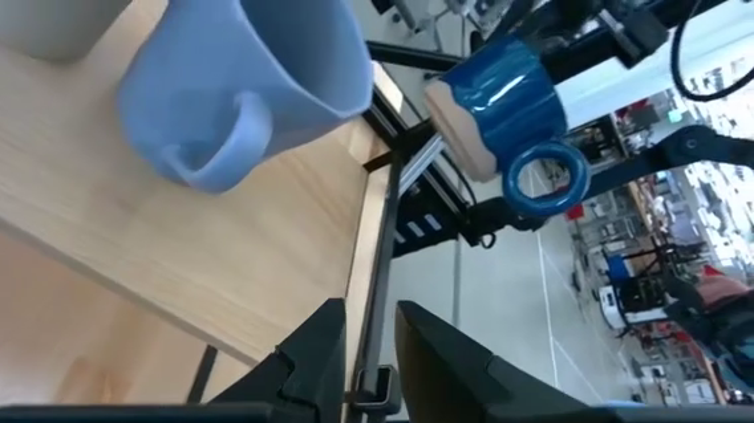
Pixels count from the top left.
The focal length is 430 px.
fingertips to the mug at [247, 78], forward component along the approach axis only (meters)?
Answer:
0.068
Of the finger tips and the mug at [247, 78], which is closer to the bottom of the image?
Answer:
The finger tips.
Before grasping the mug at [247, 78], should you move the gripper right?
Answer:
No.
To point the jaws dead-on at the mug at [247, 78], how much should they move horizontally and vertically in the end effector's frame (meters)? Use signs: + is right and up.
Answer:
-0.041, 0.058
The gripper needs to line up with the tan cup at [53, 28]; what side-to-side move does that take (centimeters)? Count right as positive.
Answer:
-12.5
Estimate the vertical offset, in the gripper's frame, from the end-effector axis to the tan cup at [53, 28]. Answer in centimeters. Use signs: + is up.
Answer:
7.9
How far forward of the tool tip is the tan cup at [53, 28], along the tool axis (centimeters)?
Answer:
9.7
